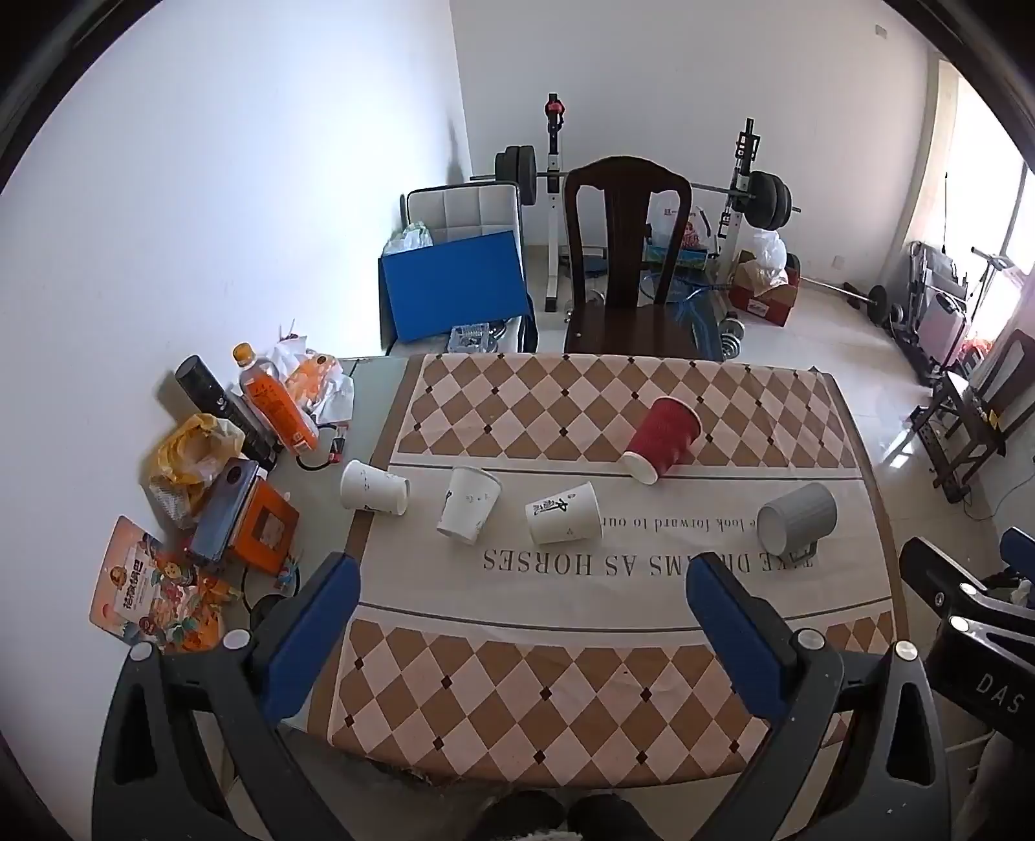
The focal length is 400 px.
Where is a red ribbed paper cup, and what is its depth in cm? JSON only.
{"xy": [670, 427], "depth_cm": 53.9}
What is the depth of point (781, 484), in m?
0.546
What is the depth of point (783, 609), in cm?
42.8
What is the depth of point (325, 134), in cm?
66.8
